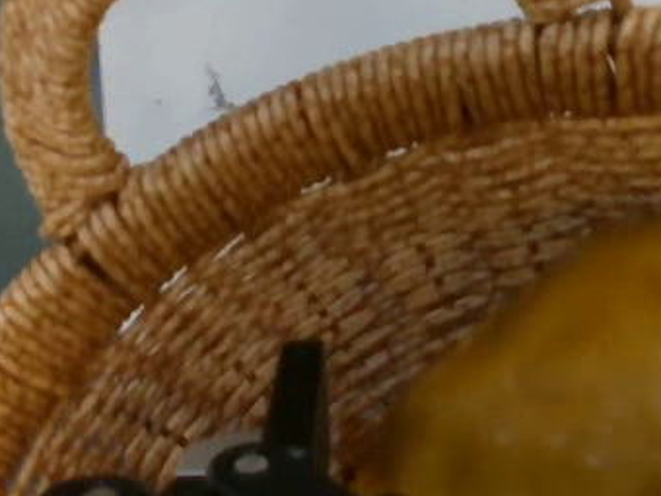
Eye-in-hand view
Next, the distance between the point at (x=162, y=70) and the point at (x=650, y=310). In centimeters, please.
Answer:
19.6 centimeters
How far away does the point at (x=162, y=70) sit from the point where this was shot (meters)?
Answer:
0.335 meters
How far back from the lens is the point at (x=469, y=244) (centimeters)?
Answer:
22.9 centimeters
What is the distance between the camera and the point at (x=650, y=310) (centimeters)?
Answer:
17.5 centimeters
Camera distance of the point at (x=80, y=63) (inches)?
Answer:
7.2 inches
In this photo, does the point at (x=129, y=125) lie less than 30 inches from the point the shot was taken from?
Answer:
yes
